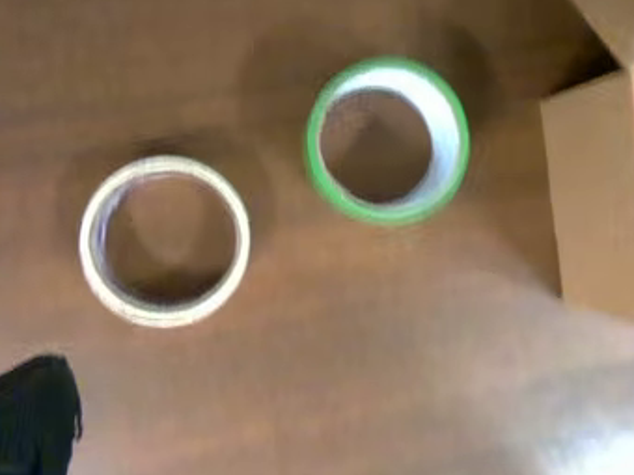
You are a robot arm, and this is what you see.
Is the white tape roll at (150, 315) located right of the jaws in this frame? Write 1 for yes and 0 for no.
0
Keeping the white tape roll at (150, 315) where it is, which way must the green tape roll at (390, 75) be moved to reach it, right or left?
Left
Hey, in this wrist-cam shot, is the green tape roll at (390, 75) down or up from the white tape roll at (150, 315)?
Up
